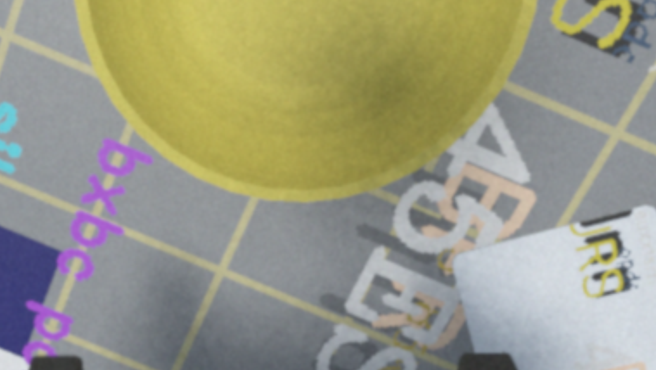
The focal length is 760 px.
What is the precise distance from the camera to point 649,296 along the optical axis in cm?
22.3

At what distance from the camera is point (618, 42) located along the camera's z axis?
20.2 cm

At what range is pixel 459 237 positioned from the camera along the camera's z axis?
0.707ft

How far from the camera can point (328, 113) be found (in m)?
0.195

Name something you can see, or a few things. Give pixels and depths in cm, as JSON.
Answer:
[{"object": "card", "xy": [591, 339], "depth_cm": 22.6}]

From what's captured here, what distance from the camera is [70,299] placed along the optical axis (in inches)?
8.43
